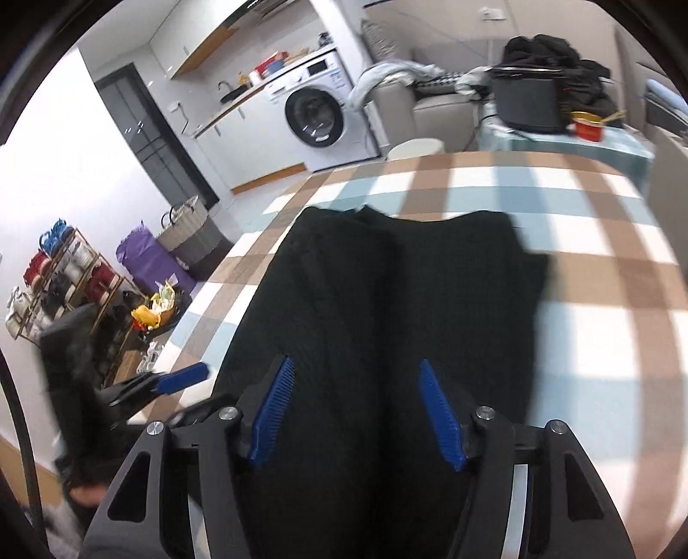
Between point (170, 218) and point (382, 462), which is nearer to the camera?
point (382, 462)

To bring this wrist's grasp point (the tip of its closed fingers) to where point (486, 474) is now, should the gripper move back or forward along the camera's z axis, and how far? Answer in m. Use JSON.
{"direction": "back", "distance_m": 0.079}

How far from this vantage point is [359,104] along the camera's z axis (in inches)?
48.38

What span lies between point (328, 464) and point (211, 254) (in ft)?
5.493

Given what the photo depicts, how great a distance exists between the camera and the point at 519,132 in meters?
0.590

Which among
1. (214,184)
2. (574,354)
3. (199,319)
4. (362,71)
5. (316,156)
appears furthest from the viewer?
(214,184)

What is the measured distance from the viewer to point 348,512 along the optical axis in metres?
0.118

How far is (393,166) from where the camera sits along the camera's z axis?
0.438 metres

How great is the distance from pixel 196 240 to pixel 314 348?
5.027 ft

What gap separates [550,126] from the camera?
1.668ft

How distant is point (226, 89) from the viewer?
1967 mm

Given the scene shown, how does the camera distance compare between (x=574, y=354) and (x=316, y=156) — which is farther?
(x=316, y=156)

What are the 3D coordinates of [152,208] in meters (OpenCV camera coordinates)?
(-1.429, -0.617, 1.387)

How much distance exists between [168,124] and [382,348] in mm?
3202

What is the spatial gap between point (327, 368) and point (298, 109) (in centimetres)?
200.7

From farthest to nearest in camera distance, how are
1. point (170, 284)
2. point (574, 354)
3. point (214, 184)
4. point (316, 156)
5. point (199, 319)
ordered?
point (214, 184)
point (316, 156)
point (170, 284)
point (199, 319)
point (574, 354)

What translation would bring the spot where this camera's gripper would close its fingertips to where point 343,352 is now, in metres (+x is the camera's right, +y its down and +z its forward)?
(-0.009, 0.006, 0.064)

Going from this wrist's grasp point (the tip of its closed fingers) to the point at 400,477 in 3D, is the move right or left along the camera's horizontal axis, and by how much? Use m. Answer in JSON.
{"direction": "right", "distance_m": 0.027}

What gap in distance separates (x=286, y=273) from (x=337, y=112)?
1.694m

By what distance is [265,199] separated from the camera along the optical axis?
2.215 meters

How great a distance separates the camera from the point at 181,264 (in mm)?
1425

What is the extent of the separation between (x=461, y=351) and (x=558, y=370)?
0.262 ft

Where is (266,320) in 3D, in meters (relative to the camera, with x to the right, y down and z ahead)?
(-0.078, 0.022, 0.223)

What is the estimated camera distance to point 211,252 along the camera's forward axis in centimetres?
148.9

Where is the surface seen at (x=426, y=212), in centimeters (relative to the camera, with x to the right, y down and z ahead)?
(8.9, -10.3, 30.9)

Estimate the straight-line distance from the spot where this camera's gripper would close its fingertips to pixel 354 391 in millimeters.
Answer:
53
